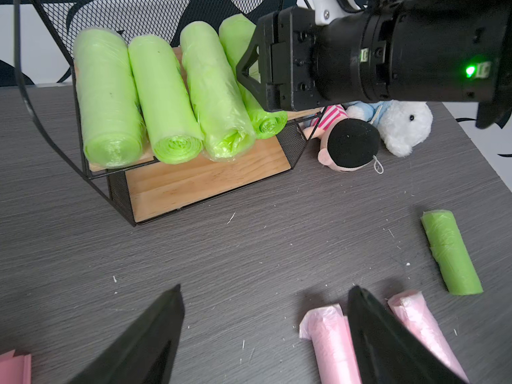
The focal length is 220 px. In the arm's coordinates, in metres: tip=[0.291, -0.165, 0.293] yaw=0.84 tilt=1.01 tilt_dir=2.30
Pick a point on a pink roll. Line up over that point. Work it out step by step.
Pink roll: at (323, 325)
Spot straight below the gripper: (228, 312)
Gap right in the picture: about 0.128 m
Gap up in the picture: about -0.014 m
Picture right, in the arm's axes = (cos(yaw), sin(yaw)) = (cos(0.84), sin(0.84)) = (0.667, 0.745)
Picture up, in the arm's axes = (-sin(yaw), cos(yaw)) = (-0.745, 0.667)
Move = gap right * picture right + gap up * picture up = 0.128 * (0.667, 0.745) + (-0.014) * (-0.745, 0.667) = (0.096, 0.086) m
Target = tip + move = (0.291, -0.165) + (0.096, 0.086) = (0.387, -0.079) m
Length of the move = sqrt(0.096^2 + 0.086^2) = 0.129 m
Lined up before moving (within 0.02 m)? 0.129 >= 0.02, so no
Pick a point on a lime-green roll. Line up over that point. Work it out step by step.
Lime-green roll: at (176, 136)
Spot straight below the gripper: (228, 312)
Gap right in the picture: about -0.067 m
Gap up in the picture: about 0.127 m
Picture right, in the arm's axes = (cos(yaw), sin(yaw)) = (cos(0.84), sin(0.84)) = (0.667, 0.745)
Picture up, in the arm's axes = (-sin(yaw), cos(yaw)) = (-0.745, 0.667)
Move = gap right * picture right + gap up * picture up = -0.067 * (0.667, 0.745) + 0.127 * (-0.745, 0.667) = (-0.139, 0.035) m
Target = tip + move = (0.291, -0.165) + (-0.139, 0.035) = (0.152, -0.130) m
Length of the move = sqrt((-0.139)^2 + 0.035^2) = 0.143 m
Lined up before moving (within 0.02 m)? 0.143 >= 0.02, so no
